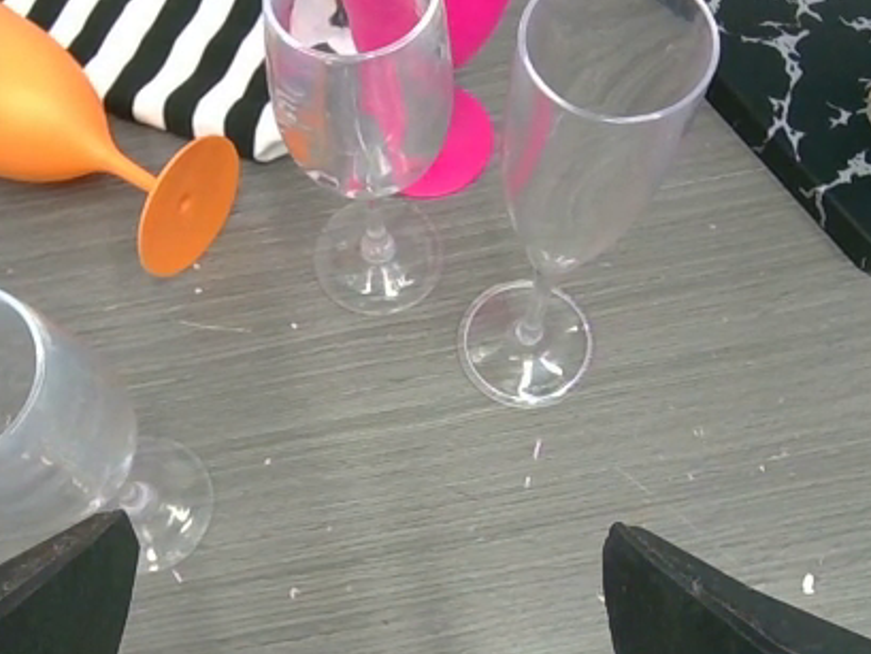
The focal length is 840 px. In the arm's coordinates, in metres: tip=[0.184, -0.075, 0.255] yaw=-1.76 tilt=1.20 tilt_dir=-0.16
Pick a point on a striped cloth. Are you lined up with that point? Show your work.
Striped cloth: at (154, 7)
Going straight down, the gripper lands at: (402, 646)
Gap right in the picture ≈ -0.144 m
Gap up in the picture ≈ 0.359 m
Picture right, in the arm's axes = (cos(yaw), sin(yaw)) = (cos(-1.76), sin(-1.76)) = (-0.188, -0.982)
Picture up, in the arm's axes = (-sin(yaw), cos(yaw)) = (0.982, -0.188)
Move = gap right × picture right + gap up × picture up = -0.144 × (-0.188, -0.982) + 0.359 × (0.982, -0.188) = (0.380, 0.074) m
New position = tip + move = (0.184, -0.075) + (0.380, 0.074) = (0.564, -0.001) m
Length of the move = √(0.380² + 0.074²) = 0.387 m
Lined up (within 0.02 m)? 0.387 ≥ 0.02, so no
